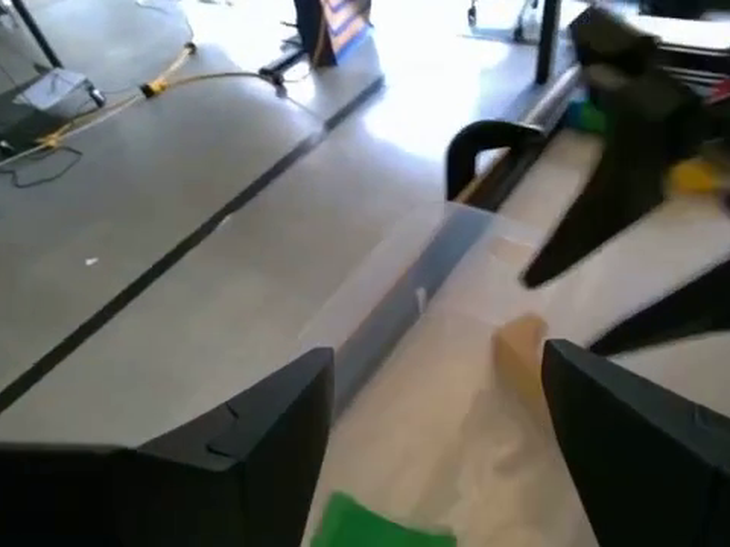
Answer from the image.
> Compute the depth of the green block at column 377, row 521 in camera coordinates.
A: 47 centimetres
B: 98 centimetres
C: 22 centimetres
C: 22 centimetres
> Give me the range from the camera to point column 165, row 104.
A: 139 centimetres
B: 507 centimetres
C: 73 centimetres
D: 265 centimetres
D: 265 centimetres
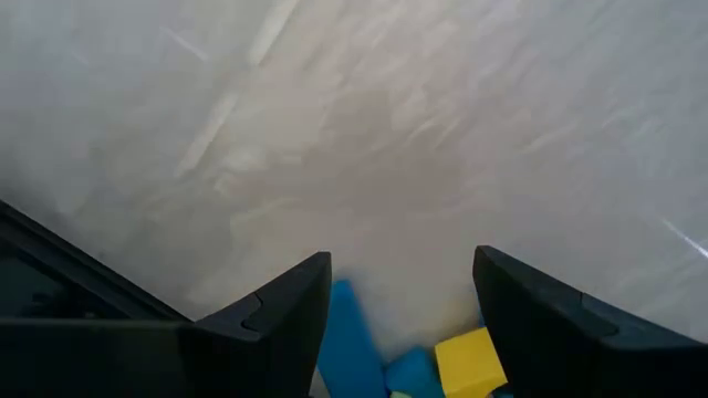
> Compute the depth of point column 507, row 103 in camera coordinates.
A: 17 centimetres
B: 26 centimetres
A: 17 centimetres
> Give me the range from the camera to point column 648, row 215.
A: 11 centimetres
B: 18 centimetres
C: 32 centimetres
D: 6 centimetres
B: 18 centimetres
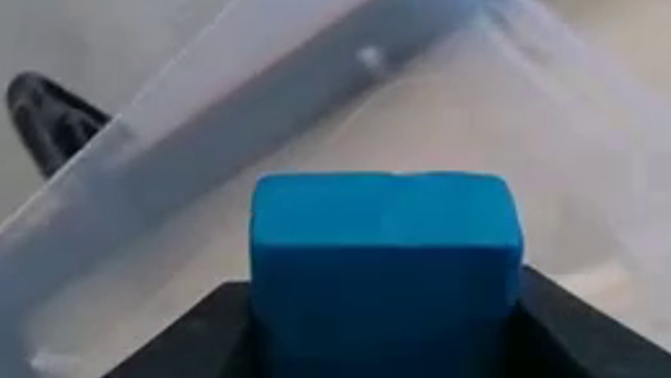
> Compute the depth of the long blue block at column 384, row 340 in camera coordinates.
A: 16 centimetres
B: 5 centimetres
C: 9 centimetres
C: 9 centimetres
> Give me the range from the camera to point column 216, row 115.
A: 8 centimetres
B: 5 centimetres
C: 25 centimetres
D: 15 centimetres
C: 25 centimetres
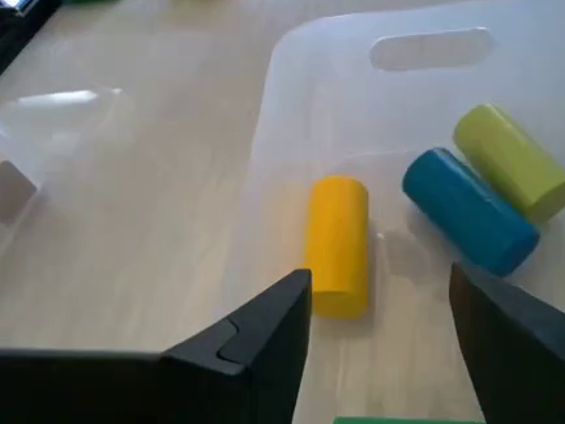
> Compute the depth of the yellow-green cylinder at column 514, row 162 in camera coordinates.
A: 18 centimetres
B: 37 centimetres
A: 18 centimetres
> Give me the range from the camera to point column 291, row 215.
A: 24 centimetres
B: 95 centimetres
C: 47 centimetres
D: 192 centimetres
A: 24 centimetres
